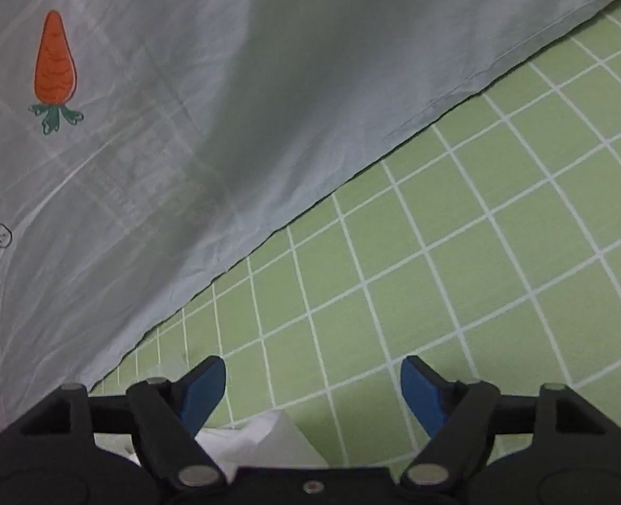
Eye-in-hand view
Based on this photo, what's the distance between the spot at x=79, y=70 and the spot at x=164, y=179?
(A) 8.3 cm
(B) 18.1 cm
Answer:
A
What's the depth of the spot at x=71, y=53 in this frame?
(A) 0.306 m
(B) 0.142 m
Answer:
B
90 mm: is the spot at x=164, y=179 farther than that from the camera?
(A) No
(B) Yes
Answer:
B
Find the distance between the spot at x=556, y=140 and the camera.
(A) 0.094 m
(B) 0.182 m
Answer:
B
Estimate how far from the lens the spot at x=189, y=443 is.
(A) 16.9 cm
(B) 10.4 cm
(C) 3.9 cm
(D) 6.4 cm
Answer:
D
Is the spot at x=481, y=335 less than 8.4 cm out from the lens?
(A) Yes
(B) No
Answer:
B
